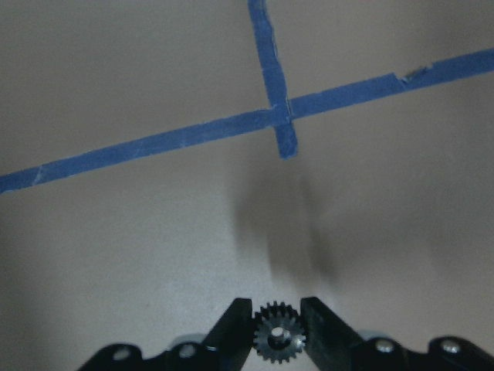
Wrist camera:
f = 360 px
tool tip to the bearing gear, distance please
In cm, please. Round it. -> approx 2 centimeters
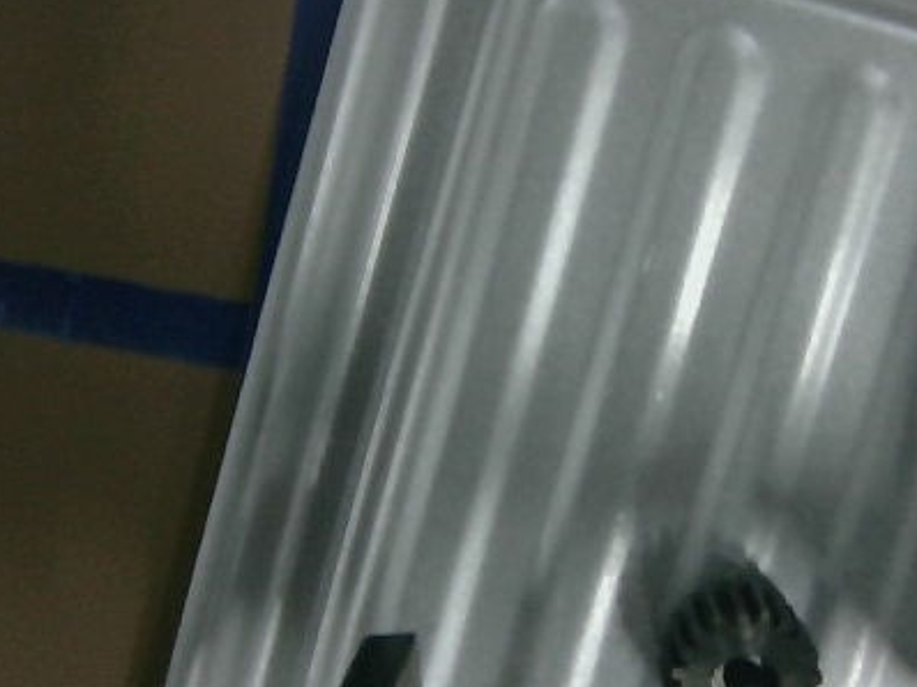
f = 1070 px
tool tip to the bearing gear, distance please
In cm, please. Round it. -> approx 1 centimeter
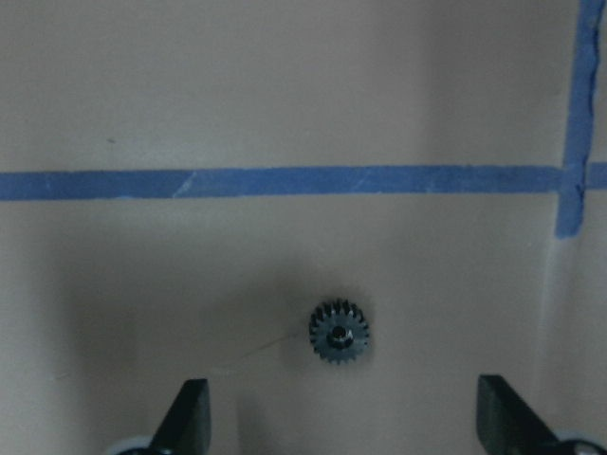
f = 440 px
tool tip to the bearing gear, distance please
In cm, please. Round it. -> approx 2 centimeters
